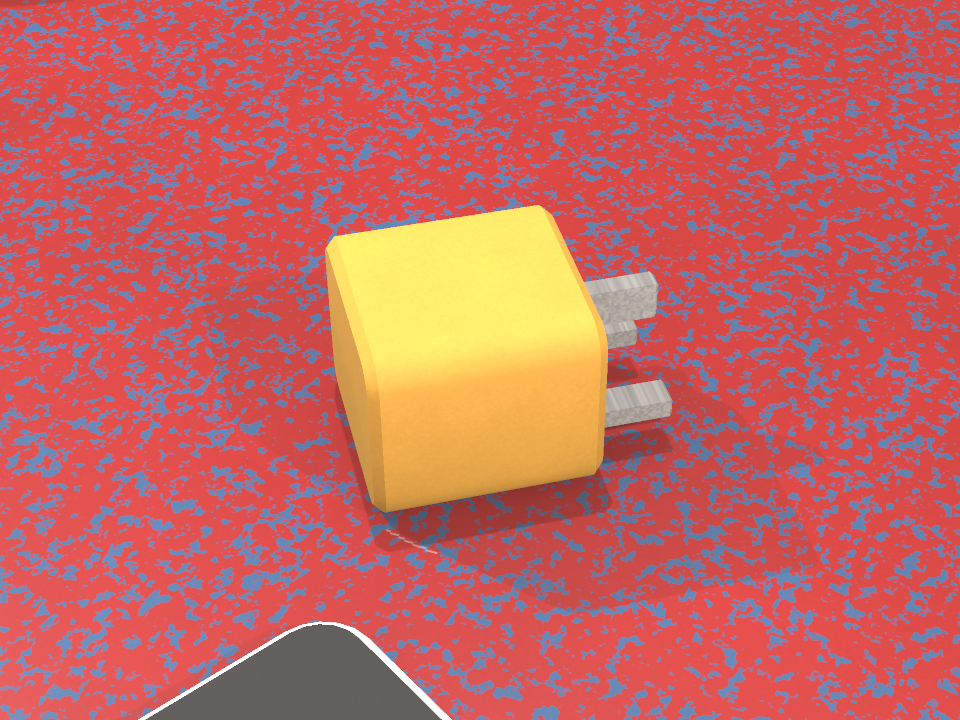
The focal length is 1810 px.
> What's the minimum gripper opening that fits around the plug seen at (479, 356)? (Unit: cm)
6.0
> Depth reading at the plug seen at (479, 356)? (Unit: cm)
31.8
